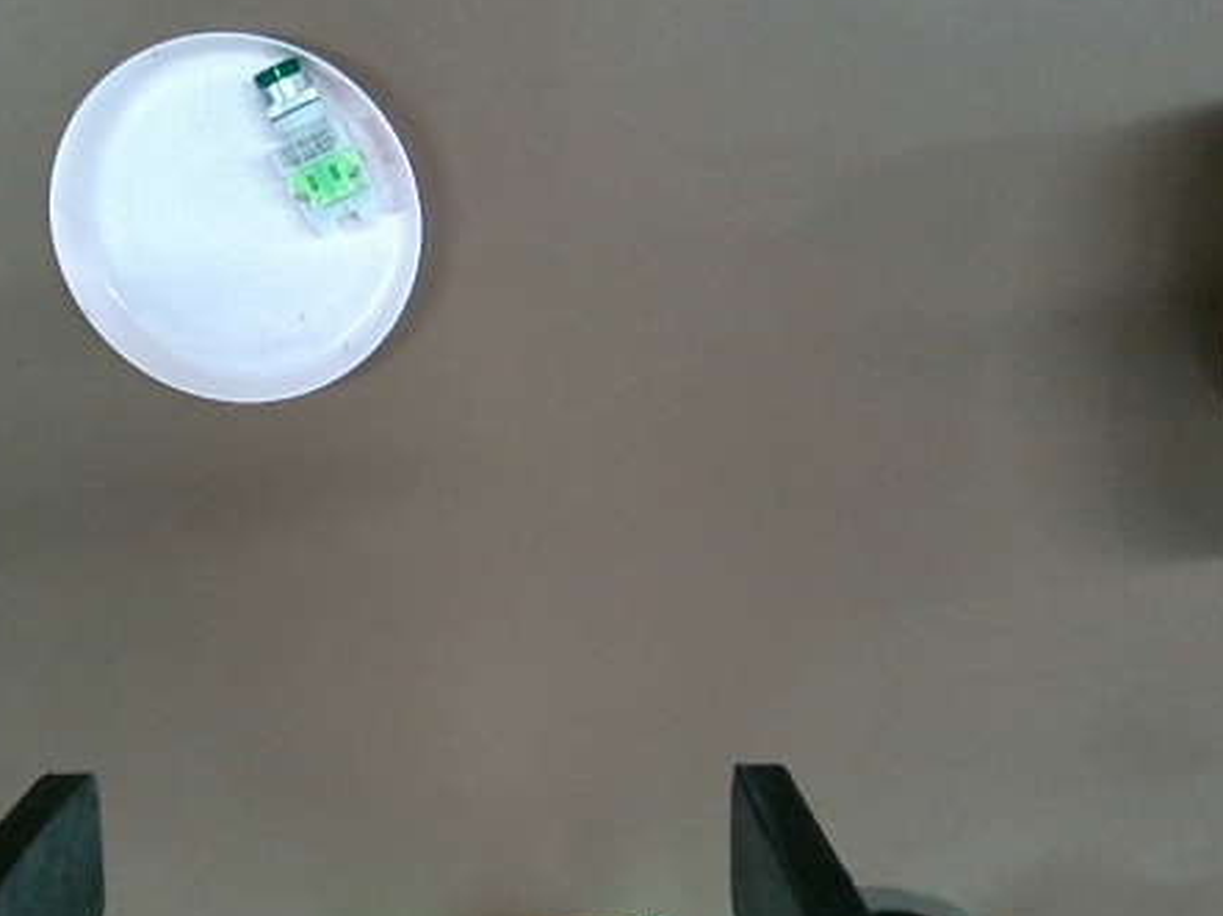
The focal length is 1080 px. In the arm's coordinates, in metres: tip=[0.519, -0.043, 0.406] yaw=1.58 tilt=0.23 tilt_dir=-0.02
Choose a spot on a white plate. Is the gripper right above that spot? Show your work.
White plate: at (195, 267)
Where the gripper would land: (472, 258)
Offset right in the picture ≈ -0.144 m
Offset up in the picture ≈ -0.001 m
Picture right, in the arm's axes = (cos(yaw), sin(yaw)) = (cos(1.58), sin(1.58)) = (-0.009, 1.000)
Picture up, in the arm's axes = (-sin(yaw), cos(yaw)) = (-1.000, -0.009)
Move = offset right × picture right + offset up × picture up = -0.144 × (-0.009, 1.000) + (-0.001) × (-1.000, -0.009) = (0.002, -0.144) m
Goal = tip + move = (0.519, -0.043) + (0.002, -0.144) = (0.521, -0.187) m
Distance to move = √(0.002² + (-0.144)²) = 0.144 m
Lined up (within 0.02 m)? 0.144 ≥ 0.02, so no
